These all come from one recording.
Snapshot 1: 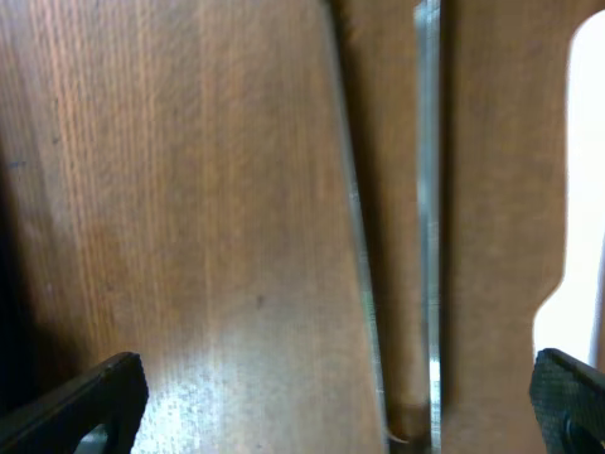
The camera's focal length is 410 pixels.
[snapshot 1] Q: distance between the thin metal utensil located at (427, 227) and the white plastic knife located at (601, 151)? Looks like 2.7 inches.
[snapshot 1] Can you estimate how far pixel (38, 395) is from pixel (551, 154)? About 9.7 inches.
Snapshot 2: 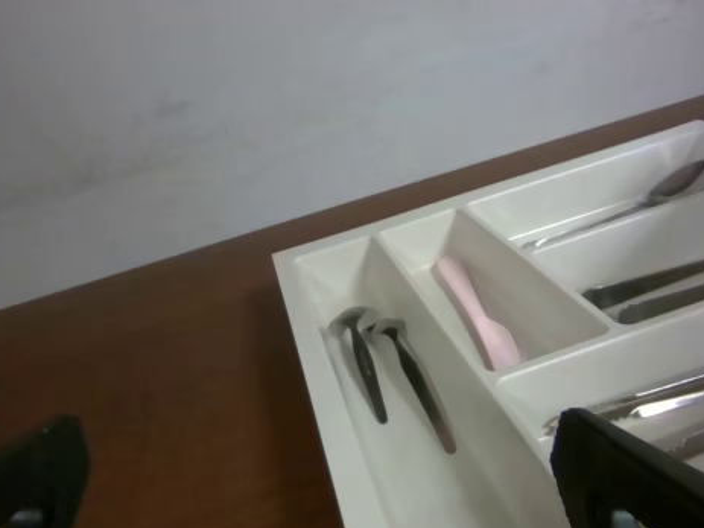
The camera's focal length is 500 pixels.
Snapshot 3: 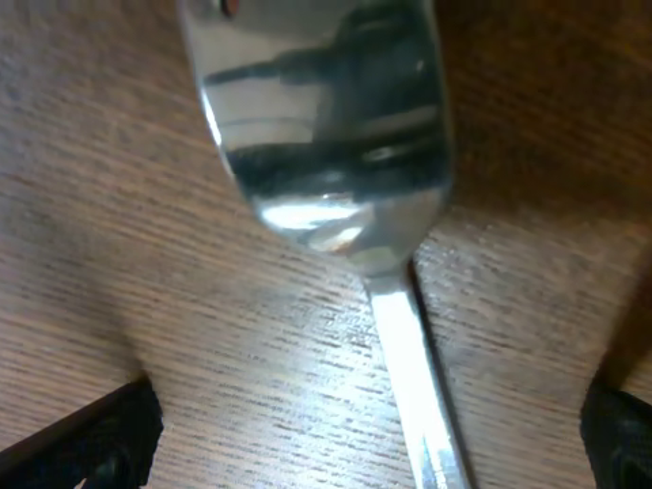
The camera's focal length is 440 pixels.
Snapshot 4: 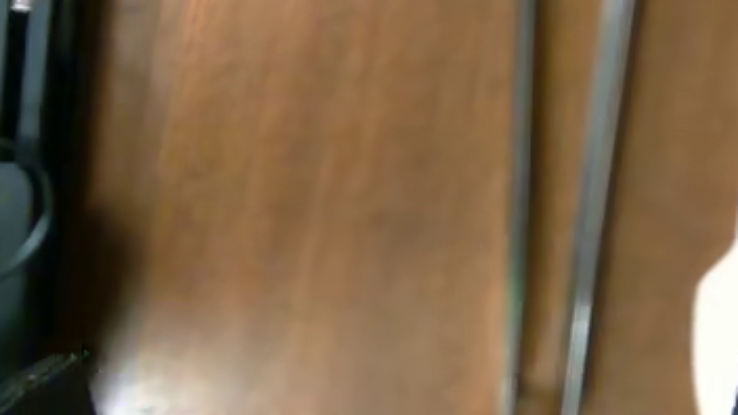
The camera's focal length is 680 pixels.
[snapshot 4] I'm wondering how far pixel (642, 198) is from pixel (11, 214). I'd say 7.8 inches.
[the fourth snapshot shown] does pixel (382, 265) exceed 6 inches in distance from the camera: yep
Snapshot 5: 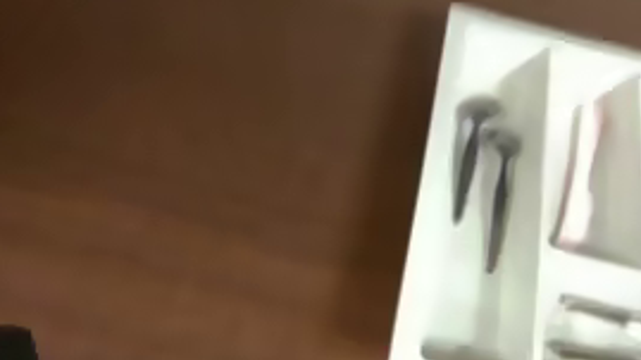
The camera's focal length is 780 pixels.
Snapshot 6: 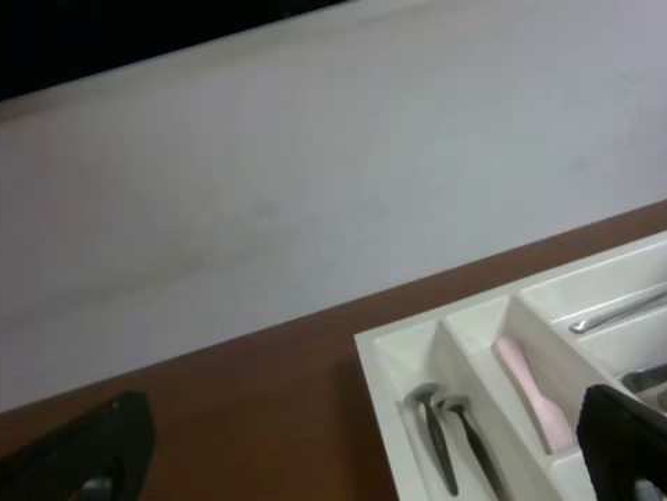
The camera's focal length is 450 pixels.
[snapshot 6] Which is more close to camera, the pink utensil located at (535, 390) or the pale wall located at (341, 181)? It's the pink utensil.
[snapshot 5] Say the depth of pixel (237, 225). It's 22.6 inches away.
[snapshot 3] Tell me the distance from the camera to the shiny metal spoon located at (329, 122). It's 2.3 inches away.
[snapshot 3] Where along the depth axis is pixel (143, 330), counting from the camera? Close to 3.5 inches.
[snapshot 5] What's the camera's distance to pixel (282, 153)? The camera is 24.0 inches from pixel (282, 153).
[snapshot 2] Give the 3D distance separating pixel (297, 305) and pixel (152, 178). It comes to 11.7 inches.
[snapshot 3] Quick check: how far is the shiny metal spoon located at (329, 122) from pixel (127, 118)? Approximately 1.2 inches.
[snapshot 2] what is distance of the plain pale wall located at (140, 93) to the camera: It's 20.5 inches away.
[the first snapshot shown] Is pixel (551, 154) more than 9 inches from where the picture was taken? nope
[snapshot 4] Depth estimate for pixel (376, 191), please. It's roughly 9.1 inches from the lens.
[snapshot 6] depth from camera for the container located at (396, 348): 18.3 inches.
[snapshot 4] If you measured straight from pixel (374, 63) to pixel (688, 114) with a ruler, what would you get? They're about 4.1 inches apart.
